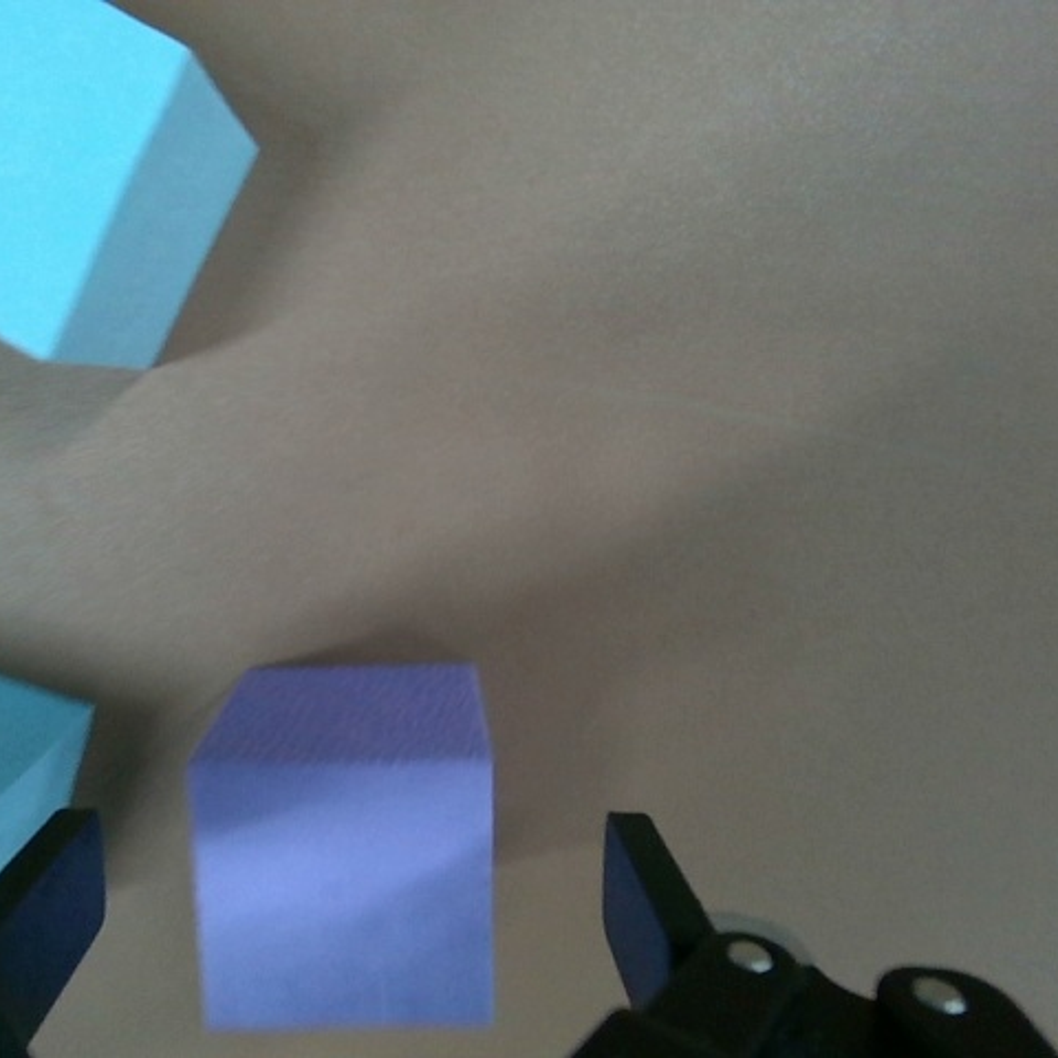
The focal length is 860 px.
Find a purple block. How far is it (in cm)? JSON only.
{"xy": [338, 781], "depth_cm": 16.6}
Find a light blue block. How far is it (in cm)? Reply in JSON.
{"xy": [34, 164], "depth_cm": 14.9}
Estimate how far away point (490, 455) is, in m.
0.215
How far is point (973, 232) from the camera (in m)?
0.204
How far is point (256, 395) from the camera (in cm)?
21.4
